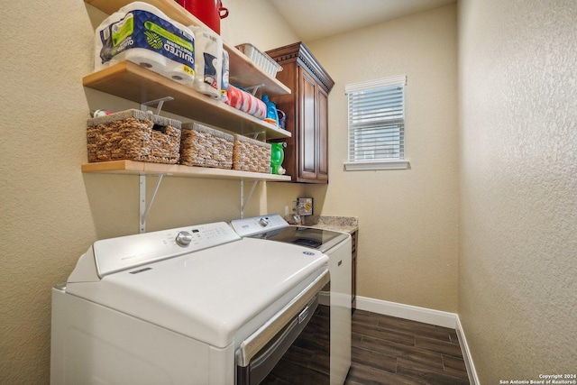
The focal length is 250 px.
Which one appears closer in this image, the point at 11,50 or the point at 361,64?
the point at 11,50

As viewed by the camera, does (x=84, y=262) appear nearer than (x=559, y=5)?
No

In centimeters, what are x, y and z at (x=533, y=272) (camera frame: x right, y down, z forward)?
(76, 25, 78)

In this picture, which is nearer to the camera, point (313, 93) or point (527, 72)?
point (527, 72)

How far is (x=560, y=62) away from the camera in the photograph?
2.12ft

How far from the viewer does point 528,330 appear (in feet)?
2.63

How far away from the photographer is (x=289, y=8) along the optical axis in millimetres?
2441

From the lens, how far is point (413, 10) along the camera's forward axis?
2.45m

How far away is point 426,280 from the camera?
2447 mm

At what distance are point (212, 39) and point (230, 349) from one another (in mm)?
1152

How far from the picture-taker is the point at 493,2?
1.19 m

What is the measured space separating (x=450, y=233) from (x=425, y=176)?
0.59 meters

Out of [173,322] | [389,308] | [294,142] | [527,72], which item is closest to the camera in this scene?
[173,322]

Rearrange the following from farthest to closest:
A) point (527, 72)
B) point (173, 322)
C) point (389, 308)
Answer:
point (389, 308)
point (527, 72)
point (173, 322)

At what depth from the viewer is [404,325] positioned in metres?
2.36

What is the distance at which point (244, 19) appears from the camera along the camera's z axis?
200cm

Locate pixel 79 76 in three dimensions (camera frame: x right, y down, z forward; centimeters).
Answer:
(-83, -46, 101)

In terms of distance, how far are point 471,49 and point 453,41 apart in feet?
2.94

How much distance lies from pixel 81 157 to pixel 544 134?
1.59 metres

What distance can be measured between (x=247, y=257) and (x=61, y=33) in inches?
44.2

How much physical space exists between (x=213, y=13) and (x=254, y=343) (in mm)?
1433

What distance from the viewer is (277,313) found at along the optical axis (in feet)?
2.57

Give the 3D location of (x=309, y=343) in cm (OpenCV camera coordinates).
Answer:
(9, 61, 103)
